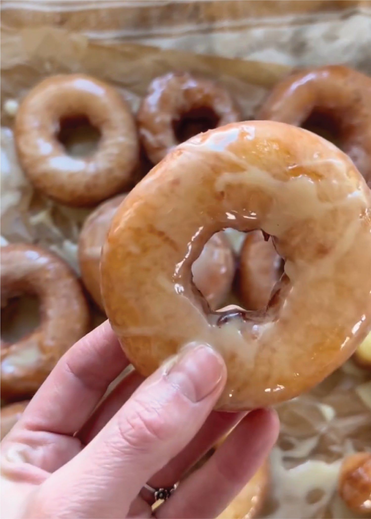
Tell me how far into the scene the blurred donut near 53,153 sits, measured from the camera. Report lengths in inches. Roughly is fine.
18 inches
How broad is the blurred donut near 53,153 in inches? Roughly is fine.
3 inches
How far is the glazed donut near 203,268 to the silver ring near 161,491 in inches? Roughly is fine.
5 inches
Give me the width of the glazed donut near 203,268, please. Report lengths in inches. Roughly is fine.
3 inches
